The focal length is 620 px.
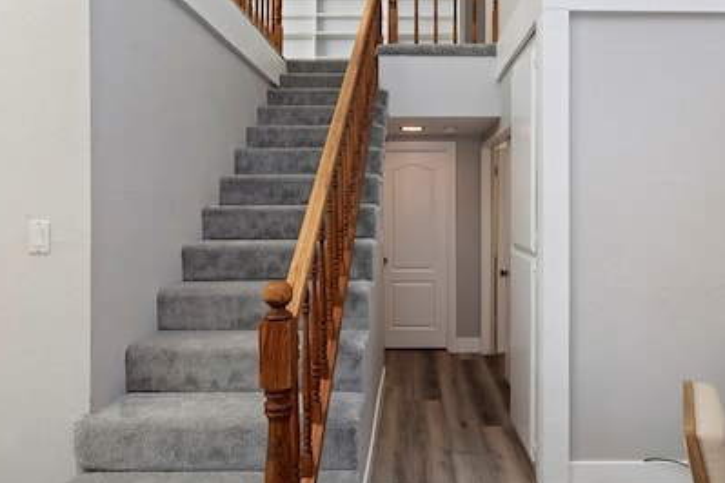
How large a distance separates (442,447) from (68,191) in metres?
2.43

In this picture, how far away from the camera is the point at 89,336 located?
7.72 feet

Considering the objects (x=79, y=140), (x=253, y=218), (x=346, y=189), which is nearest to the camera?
(x=79, y=140)

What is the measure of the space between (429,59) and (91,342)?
10.6 feet

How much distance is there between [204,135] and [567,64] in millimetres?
1961

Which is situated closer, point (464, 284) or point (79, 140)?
point (79, 140)

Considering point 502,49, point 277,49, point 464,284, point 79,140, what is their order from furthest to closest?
point 464,284 → point 277,49 → point 502,49 → point 79,140

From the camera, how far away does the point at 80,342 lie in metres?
2.35

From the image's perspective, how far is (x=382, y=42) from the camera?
16.3ft

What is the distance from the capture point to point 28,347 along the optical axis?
235cm

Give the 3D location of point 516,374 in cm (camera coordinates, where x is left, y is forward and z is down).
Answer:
(-94, 374, 80)

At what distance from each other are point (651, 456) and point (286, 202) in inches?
94.1

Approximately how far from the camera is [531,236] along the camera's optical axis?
315cm

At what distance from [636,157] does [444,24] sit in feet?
13.5

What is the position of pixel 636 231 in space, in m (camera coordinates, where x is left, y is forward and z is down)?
(-1.32, 2.87, -0.05)

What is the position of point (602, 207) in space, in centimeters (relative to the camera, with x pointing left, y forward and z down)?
(-115, 288, -16)

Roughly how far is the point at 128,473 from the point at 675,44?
9.63 feet

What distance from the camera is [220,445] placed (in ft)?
7.57

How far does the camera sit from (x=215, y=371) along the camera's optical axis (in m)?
2.62

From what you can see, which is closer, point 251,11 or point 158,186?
point 158,186

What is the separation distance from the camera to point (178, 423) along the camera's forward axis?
232 cm

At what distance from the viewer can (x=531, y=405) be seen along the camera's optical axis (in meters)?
3.23

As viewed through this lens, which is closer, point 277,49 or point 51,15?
point 51,15
